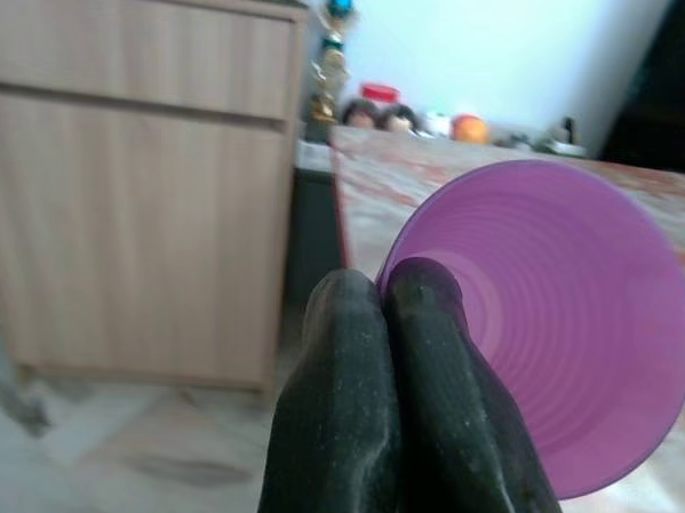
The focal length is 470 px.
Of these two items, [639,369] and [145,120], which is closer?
[639,369]

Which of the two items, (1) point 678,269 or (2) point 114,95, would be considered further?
(2) point 114,95

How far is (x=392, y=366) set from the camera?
2.67 inches

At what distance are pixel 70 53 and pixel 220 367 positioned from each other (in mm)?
675

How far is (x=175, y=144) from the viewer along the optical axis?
0.806 metres

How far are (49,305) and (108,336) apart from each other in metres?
0.128

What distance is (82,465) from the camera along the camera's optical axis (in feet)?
3.006

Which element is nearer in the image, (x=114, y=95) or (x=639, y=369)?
(x=639, y=369)

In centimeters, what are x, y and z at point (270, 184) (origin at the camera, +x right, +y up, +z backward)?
(-13.1, 13.1, -84.8)

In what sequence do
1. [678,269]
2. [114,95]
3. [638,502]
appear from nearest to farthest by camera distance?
[678,269]
[638,502]
[114,95]

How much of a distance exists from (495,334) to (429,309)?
0.292 feet

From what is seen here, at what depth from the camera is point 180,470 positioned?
0.927 metres

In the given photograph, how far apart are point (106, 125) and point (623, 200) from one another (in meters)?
0.848

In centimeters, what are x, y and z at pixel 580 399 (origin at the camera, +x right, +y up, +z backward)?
(6.3, -3.8, -12.2)

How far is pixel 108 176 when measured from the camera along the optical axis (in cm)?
82.8

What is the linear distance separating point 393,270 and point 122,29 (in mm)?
778

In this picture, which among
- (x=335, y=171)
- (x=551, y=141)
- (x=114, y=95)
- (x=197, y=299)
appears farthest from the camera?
(x=551, y=141)

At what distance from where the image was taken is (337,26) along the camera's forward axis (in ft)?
3.968

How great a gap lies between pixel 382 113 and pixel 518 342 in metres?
1.132

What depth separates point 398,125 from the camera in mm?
1238

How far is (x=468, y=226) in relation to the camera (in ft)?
0.460

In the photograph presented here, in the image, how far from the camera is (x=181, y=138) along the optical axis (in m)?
0.801

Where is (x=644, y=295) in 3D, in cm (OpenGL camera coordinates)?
(7.5, -1.0, -11.4)
